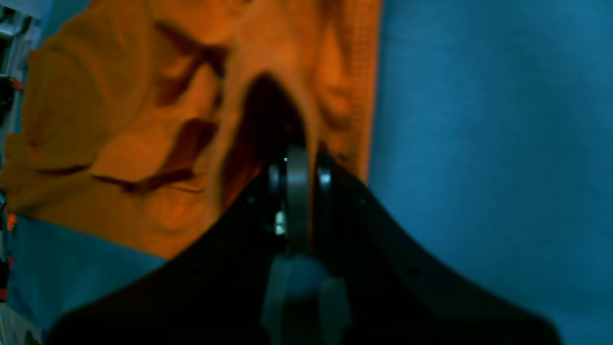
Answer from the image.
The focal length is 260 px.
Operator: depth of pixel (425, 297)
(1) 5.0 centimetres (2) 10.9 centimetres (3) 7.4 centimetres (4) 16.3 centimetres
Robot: (1)
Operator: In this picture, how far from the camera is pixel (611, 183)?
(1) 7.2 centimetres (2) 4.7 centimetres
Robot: (1)
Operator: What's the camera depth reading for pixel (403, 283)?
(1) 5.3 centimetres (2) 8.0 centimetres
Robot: (1)
